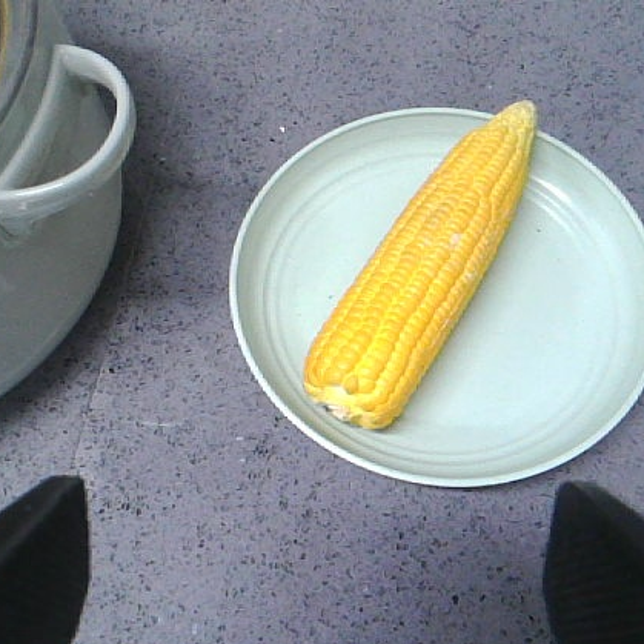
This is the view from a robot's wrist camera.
gripper opening for the corn cob at (368, 360): 4.4cm
camera range to the corn cob at (368, 360): 30.6cm
the corn cob at (368, 360) distance from the bare white plate at (546, 361): 9.4cm
